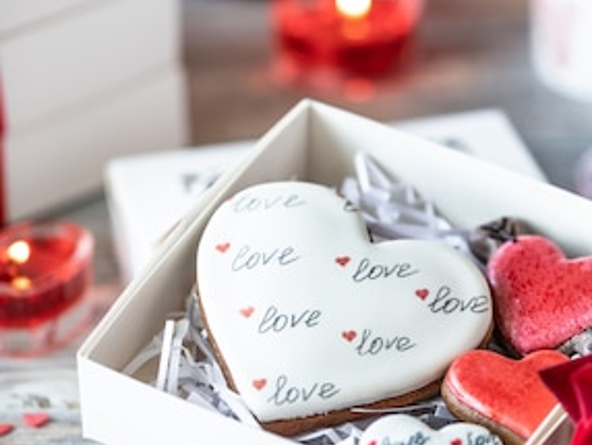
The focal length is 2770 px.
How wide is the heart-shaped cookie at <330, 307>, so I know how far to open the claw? 0.090 m.
